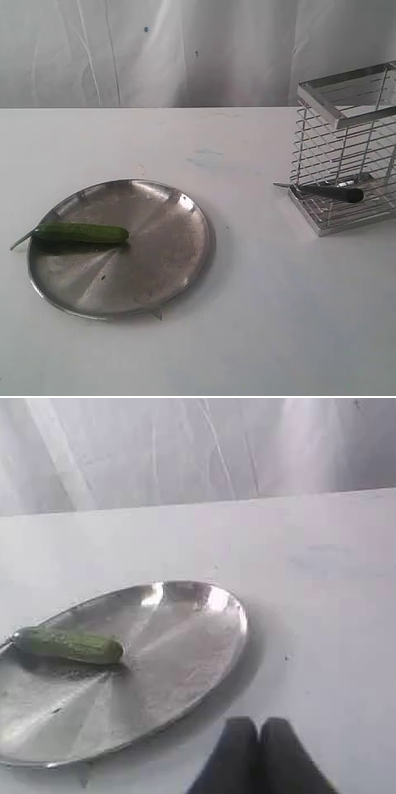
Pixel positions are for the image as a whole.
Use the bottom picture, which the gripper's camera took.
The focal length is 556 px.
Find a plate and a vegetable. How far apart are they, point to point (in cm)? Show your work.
Plate: pixel (181, 658), depth ~ 51.1 cm
Vegetable: pixel (67, 644), depth ~ 54.4 cm
Difference across the image ~ 11.5 cm
Depth difference = 54.4 - 51.1 = 3.3 cm
Total distance = sqrt(difference across the image**2 + depth difference**2) = sqrt(11.5**2 + 3.3**2) = 12.0 cm
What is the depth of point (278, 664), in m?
0.483
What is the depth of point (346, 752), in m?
0.379
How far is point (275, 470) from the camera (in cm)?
91.2
